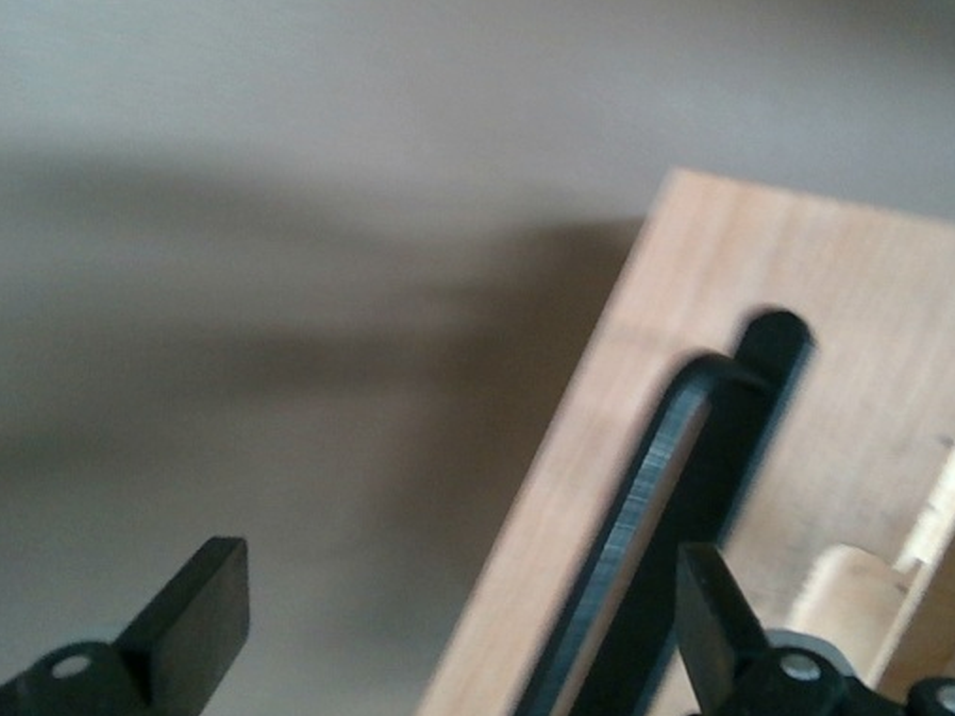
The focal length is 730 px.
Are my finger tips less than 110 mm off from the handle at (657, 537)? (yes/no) Yes
